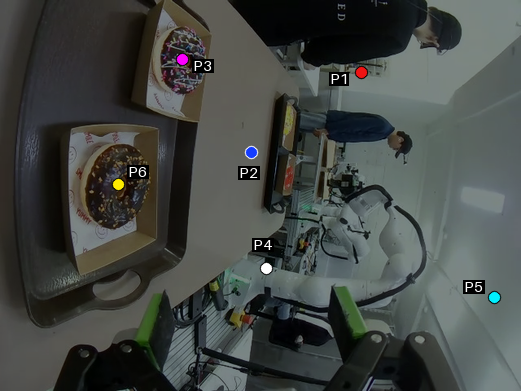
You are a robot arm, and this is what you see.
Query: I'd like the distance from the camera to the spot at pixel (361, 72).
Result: Around 161.4 in.
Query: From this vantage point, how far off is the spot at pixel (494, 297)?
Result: The camera is 74.5 in from the spot at pixel (494, 297).
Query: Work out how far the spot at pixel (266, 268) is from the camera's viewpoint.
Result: Depth: 45.4 in.
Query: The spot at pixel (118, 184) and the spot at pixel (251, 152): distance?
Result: Close to 19.5 in.
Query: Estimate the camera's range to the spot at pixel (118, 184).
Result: The spot at pixel (118, 184) sits about 11.4 in away.
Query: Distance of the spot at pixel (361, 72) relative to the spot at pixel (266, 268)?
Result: Approximately 158.0 in.
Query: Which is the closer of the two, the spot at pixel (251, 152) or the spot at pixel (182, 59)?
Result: Closer: the spot at pixel (182, 59)
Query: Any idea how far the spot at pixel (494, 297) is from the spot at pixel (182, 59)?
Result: Straight line: 112.6 in.
